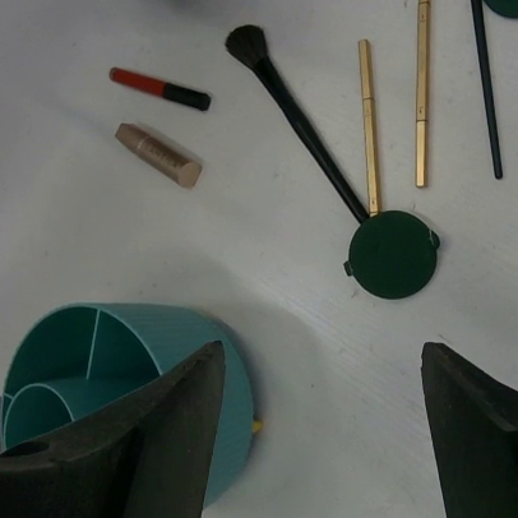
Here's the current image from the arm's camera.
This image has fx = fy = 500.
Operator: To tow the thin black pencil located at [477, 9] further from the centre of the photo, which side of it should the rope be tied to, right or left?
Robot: right
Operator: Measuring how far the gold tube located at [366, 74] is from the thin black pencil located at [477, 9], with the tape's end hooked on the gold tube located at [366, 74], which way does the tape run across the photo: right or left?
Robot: right
